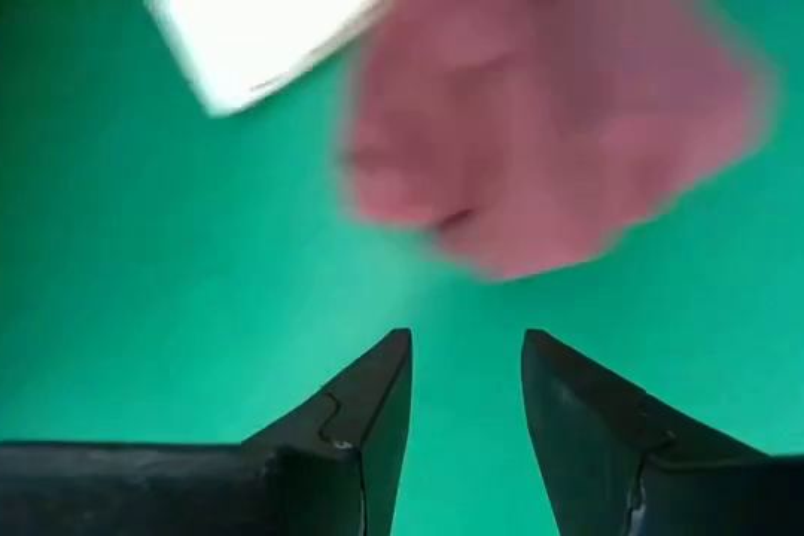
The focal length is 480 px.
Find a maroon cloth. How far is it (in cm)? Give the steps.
Location: (551, 110)
Edges: (349, 139), (757, 139)
Size in the image = 757 − 349 = 408 px
True size ≈ 16.7 cm
Depth = focal length × true size ÷ size in the image = 480 × 16.7 ÷ 408 = 19.6 cm
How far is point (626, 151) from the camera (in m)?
0.193
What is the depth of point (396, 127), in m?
0.214
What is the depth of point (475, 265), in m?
0.212
